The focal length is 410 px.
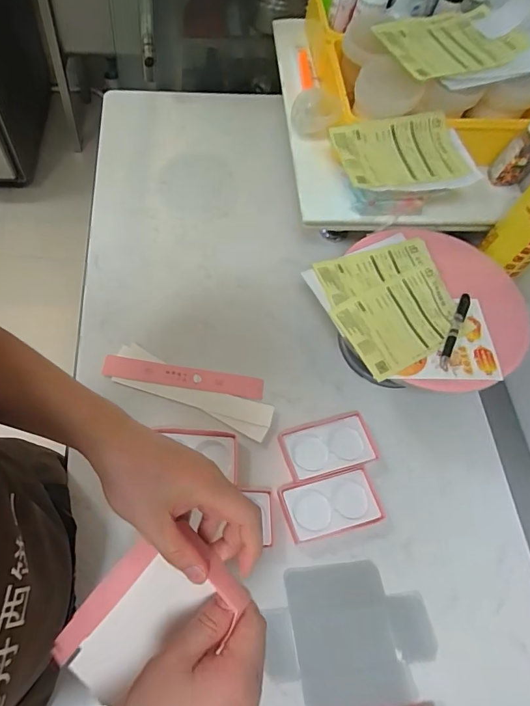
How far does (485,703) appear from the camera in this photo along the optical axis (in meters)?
0.585

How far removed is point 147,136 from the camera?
91.8 cm

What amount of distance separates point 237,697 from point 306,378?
22.24 inches

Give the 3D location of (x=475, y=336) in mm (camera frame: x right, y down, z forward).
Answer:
(291, -18, 683)

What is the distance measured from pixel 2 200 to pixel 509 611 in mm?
2294

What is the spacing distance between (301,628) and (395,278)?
0.530 m

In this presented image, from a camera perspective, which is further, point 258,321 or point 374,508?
point 258,321

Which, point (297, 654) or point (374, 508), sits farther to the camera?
point (374, 508)

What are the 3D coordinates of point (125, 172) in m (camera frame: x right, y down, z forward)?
(-0.308, -0.379, 0.846)

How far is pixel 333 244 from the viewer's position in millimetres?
900

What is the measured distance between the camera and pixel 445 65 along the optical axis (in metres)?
0.741

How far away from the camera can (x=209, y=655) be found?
269 millimetres

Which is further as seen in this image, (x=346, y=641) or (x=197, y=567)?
(x=346, y=641)

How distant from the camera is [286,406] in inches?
28.06

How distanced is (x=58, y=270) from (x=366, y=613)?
1937 millimetres

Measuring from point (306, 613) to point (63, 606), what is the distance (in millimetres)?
350

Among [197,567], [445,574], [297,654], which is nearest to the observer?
[197,567]

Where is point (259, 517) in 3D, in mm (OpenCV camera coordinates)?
(-9, 124, 299)

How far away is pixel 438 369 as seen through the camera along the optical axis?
0.646m

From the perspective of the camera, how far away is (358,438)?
27.86 inches

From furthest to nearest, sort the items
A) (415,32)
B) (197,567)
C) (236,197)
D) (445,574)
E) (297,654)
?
(236,197)
(415,32)
(445,574)
(297,654)
(197,567)

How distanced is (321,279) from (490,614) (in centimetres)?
53.9

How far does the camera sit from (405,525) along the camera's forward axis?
677 millimetres
